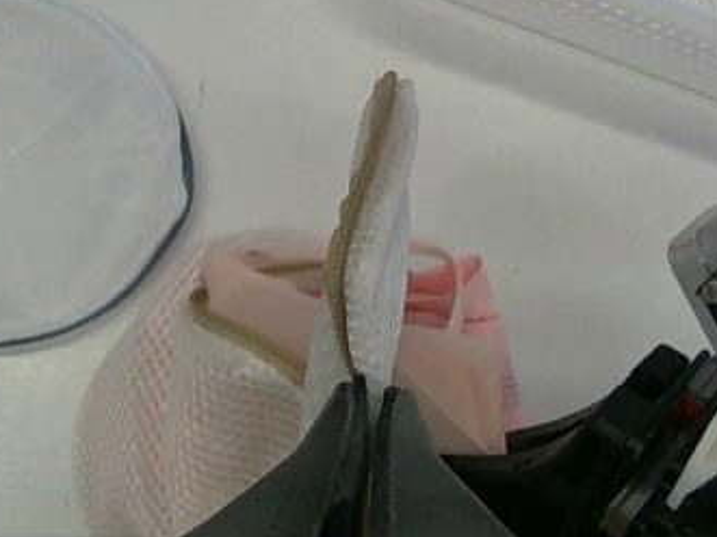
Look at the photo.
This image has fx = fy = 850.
Point (713, 512) appears at a camera distance of 9 inches.
Point (549, 79) appears at a camera distance of 19 inches.
Point (642, 375) appears at a camera distance of 9 inches.
Point (113, 399) appears at a camera distance of 14 inches.
